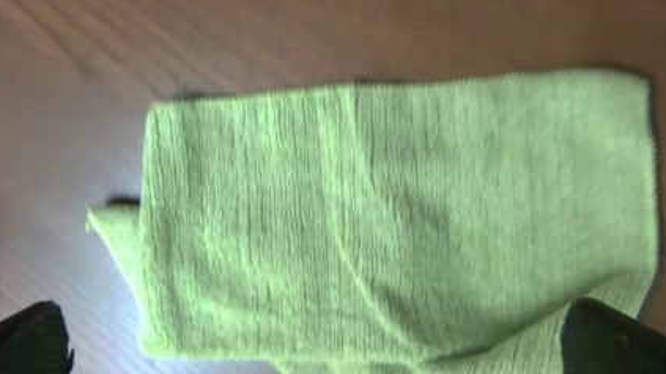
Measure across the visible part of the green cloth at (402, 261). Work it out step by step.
Actual size: about 31.1 cm
Endpoints: (127, 279), (656, 246)
Size in the image = sqrt((656 - 127)^2 + (279 - 246)^2) = 530 px
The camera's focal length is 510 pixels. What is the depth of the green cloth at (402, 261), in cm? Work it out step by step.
Distance from the camera = focal length * actual size / size in the image = 510 * 31.1 / 530 = 29.9 cm
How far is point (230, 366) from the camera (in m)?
0.33
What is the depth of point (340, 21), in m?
0.29
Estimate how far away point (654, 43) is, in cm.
25.0
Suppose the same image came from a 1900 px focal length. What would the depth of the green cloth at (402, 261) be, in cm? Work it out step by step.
Distance from the camera = focal length * actual size / size in the image = 1900 * 31.1 / 530 = 111.5 cm
